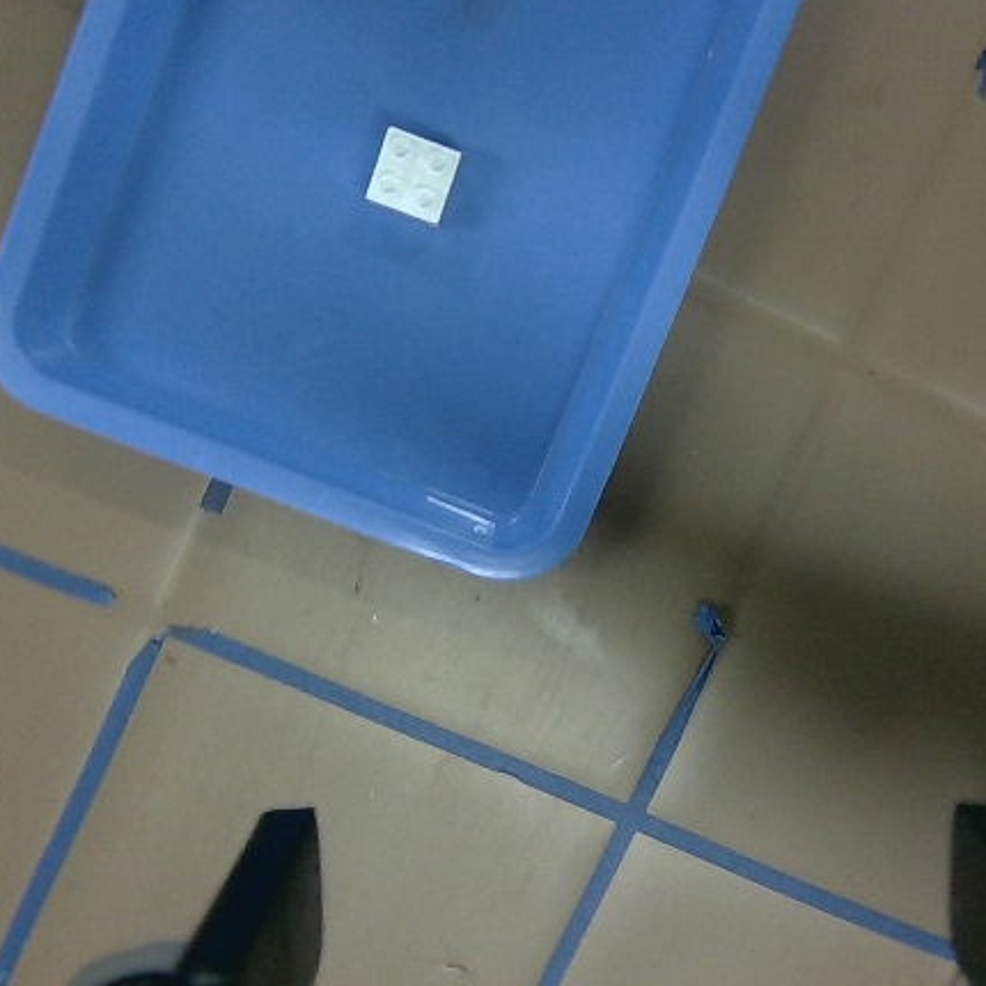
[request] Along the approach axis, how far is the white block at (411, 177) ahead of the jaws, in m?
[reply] around 0.322 metres
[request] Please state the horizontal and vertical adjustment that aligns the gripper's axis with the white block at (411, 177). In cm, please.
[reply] left 7.7 centimetres, up 13.9 centimetres
